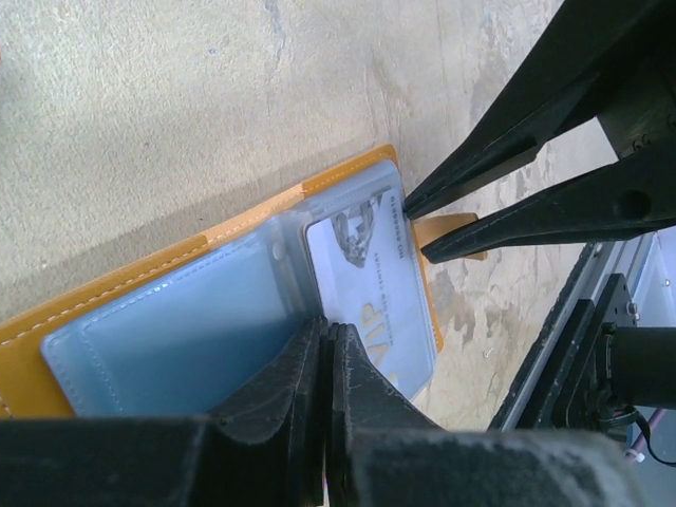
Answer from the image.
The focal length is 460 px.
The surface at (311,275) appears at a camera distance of 146 mm.
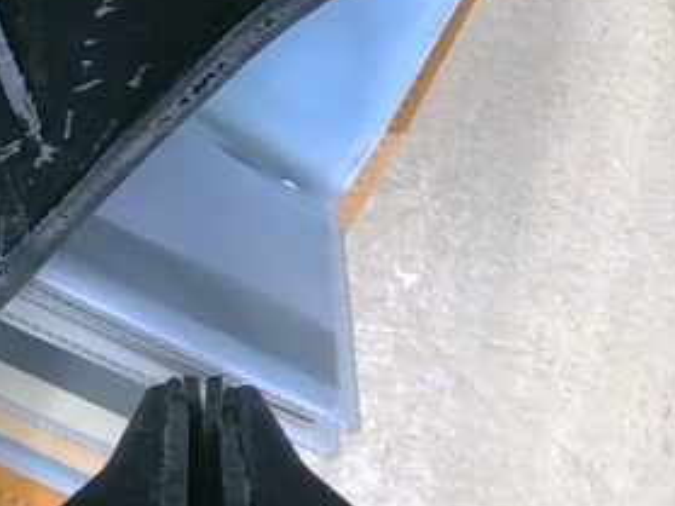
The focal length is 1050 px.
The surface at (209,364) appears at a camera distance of 153 mm.
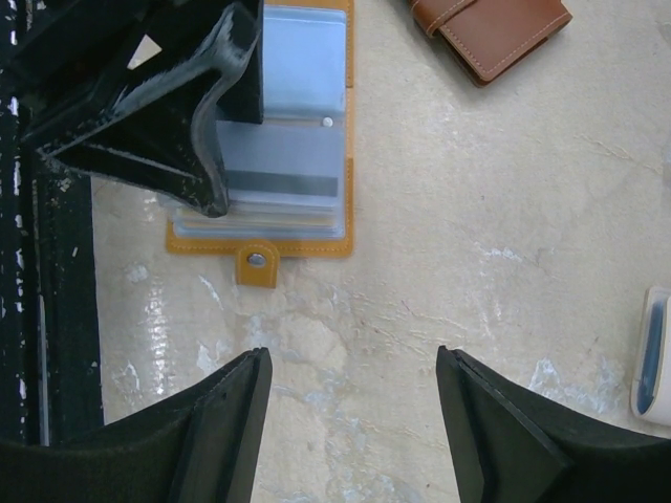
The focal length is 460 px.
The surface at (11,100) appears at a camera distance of 263 mm.
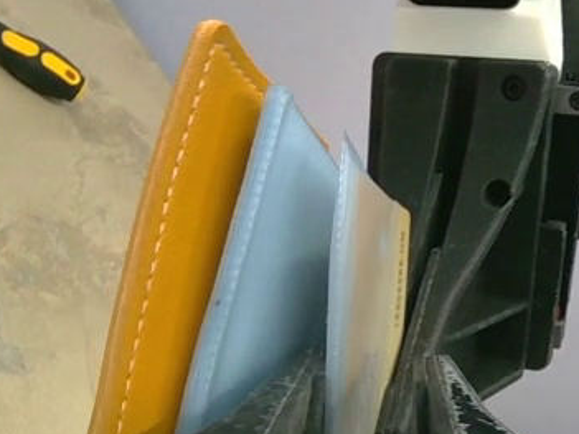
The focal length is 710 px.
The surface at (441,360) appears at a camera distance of 128 mm.
